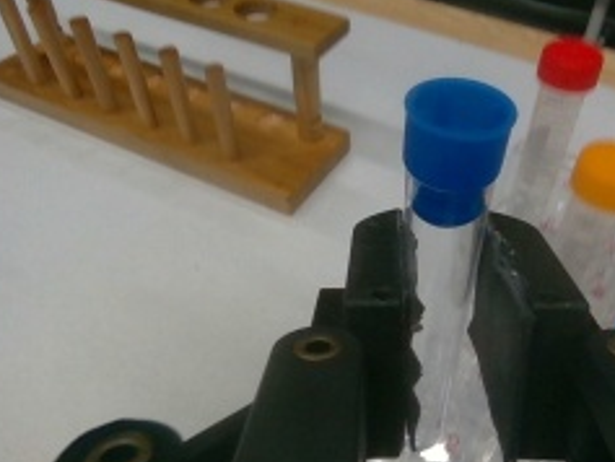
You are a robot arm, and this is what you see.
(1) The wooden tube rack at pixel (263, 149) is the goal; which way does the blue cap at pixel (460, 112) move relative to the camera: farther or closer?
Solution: farther
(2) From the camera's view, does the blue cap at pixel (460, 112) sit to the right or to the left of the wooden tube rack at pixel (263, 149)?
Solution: right
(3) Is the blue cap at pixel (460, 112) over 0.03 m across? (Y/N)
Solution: N
